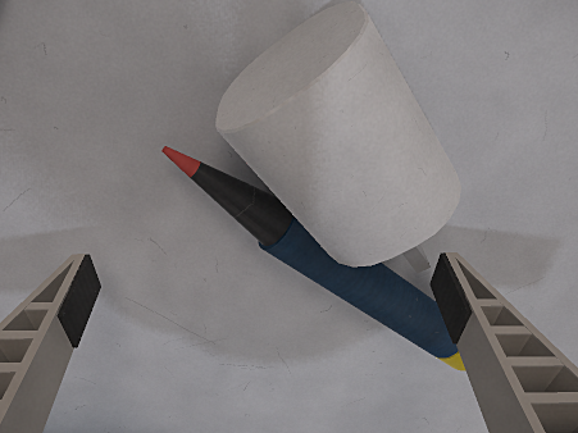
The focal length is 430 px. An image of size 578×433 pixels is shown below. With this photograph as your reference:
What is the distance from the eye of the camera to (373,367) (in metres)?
0.201

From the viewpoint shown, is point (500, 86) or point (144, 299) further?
point (144, 299)

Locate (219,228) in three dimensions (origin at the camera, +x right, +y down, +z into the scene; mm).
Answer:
(-24, 4, 146)

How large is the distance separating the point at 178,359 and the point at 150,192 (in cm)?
9.1

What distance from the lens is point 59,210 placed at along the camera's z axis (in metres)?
0.138

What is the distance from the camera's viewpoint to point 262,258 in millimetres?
155

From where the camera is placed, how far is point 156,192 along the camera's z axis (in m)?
0.136

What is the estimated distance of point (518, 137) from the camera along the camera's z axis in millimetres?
129

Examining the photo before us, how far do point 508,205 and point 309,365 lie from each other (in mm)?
110

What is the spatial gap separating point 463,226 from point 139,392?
16.6 cm

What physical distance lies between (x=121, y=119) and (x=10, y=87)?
0.095 ft

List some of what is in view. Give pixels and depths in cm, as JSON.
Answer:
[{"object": "marker", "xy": [313, 261], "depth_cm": 13.2}, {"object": "charger", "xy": [342, 140], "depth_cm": 8.2}]

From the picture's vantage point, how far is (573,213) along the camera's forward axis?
0.149m

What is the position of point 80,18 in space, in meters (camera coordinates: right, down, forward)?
(-0.051, -0.049, 0.103)

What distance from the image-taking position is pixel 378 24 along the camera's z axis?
0.107 m

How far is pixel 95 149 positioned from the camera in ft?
0.410
